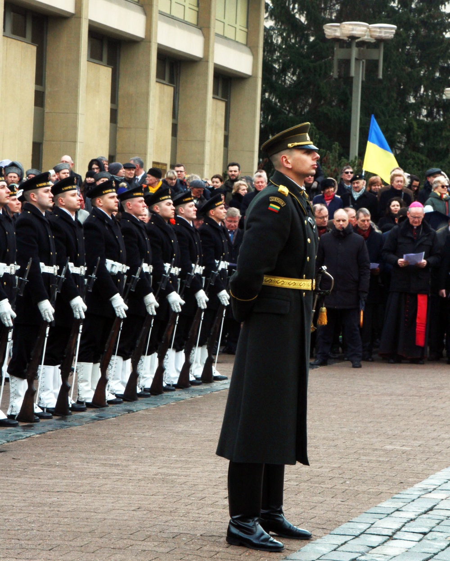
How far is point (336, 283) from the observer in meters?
13.6

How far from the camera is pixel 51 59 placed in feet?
70.7

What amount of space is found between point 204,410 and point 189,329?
1955mm

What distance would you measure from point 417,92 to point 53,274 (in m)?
34.3

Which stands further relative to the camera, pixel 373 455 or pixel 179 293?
pixel 179 293

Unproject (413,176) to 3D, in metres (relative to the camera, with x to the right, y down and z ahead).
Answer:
(3.14, -1.73, 18.00)

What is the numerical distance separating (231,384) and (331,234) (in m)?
8.46

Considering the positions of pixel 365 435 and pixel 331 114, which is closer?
pixel 365 435

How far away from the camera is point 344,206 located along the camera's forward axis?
16.2m

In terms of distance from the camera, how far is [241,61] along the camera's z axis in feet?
96.0

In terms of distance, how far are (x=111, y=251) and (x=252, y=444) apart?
4.77 metres

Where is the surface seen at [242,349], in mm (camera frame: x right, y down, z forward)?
(85, 341, 5332)

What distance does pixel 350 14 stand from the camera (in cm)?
4050

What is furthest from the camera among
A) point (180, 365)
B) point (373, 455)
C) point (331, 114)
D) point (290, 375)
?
point (331, 114)

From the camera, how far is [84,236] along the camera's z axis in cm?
952

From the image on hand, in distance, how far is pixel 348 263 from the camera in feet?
44.4

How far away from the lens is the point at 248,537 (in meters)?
5.11

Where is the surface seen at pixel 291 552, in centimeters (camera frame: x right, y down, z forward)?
(31, 127, 506)

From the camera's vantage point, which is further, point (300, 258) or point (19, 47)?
point (19, 47)

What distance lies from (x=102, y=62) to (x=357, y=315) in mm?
12117

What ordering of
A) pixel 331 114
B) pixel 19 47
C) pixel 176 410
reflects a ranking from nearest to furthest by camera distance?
pixel 176 410
pixel 19 47
pixel 331 114

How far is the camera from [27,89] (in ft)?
69.0

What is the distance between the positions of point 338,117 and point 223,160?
31.0 ft
